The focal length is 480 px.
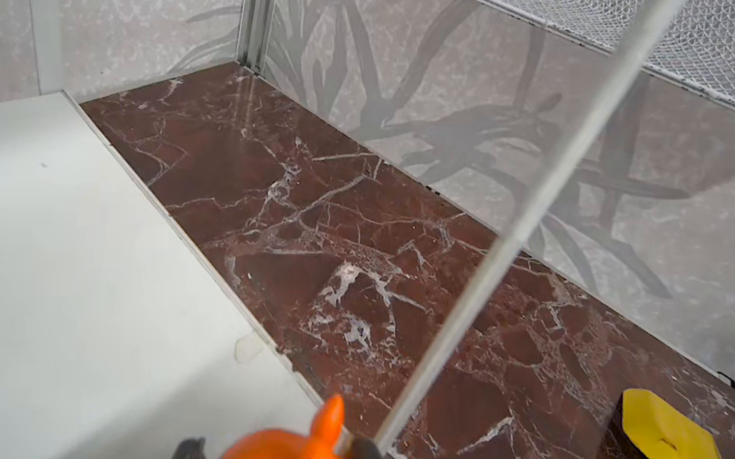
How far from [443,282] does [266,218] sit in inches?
6.60

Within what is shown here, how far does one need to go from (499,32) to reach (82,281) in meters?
0.50

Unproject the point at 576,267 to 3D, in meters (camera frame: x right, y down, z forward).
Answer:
(0.222, 0.036, 0.588)

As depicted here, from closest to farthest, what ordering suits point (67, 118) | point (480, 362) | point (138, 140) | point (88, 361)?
point (88, 361), point (67, 118), point (480, 362), point (138, 140)

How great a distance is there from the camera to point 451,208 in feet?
1.77

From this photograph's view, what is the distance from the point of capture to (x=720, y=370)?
557 mm

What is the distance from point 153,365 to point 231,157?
375 millimetres

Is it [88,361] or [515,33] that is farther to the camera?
[515,33]

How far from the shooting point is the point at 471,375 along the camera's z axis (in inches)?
15.25

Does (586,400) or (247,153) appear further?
(247,153)

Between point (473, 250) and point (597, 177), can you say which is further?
point (597, 177)

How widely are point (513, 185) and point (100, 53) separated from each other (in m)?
0.50

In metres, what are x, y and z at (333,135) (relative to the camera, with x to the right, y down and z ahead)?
(-0.044, -0.106, 0.571)

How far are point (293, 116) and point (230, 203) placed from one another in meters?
0.18

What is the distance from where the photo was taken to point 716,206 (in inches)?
19.69

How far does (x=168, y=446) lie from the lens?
117 mm

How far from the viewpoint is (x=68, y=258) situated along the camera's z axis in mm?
143

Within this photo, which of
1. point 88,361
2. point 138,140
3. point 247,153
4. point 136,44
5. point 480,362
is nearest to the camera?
point 88,361

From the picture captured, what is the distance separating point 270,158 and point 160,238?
1.137 ft

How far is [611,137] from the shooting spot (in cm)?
51.7

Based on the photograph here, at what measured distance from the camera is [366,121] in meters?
0.65

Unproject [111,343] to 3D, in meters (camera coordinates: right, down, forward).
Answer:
(-0.074, 0.031, 0.129)

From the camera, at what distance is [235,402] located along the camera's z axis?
0.430 ft
